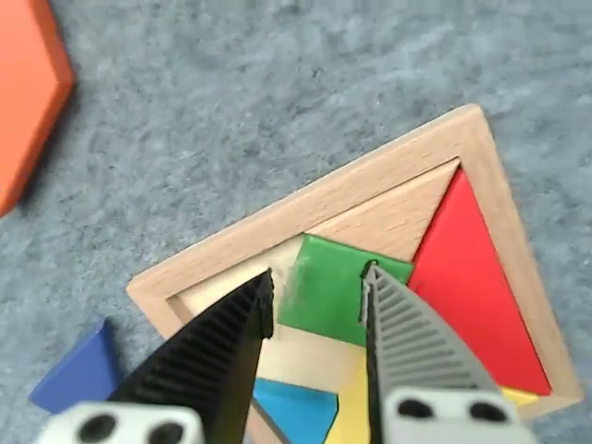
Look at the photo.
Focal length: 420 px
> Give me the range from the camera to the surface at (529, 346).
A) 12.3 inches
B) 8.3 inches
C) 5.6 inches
C
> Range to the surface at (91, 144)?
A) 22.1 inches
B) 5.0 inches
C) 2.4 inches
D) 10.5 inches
B
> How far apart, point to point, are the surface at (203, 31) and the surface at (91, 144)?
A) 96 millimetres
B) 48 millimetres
B
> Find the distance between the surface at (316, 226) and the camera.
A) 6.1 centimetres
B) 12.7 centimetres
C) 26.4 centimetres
B
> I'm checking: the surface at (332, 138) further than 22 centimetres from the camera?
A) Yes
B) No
B
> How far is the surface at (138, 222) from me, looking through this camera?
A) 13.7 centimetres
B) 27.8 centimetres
A
